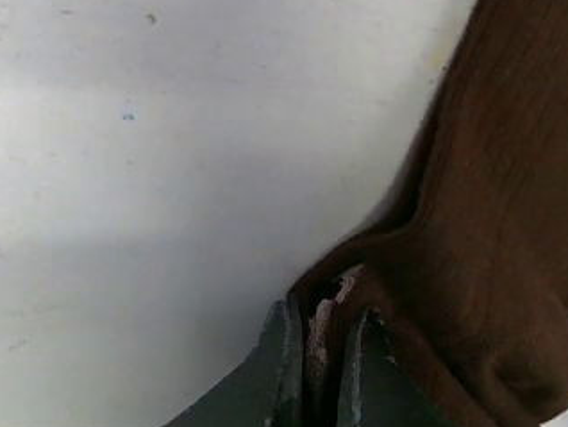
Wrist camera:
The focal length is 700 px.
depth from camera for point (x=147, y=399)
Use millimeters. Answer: 151mm
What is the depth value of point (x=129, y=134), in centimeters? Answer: 12.8cm
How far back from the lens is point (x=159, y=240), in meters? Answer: 0.138m
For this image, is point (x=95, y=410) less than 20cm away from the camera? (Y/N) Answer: Y
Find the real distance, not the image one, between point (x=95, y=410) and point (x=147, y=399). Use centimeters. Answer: 1.0cm
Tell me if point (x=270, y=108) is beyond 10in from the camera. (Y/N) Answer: N
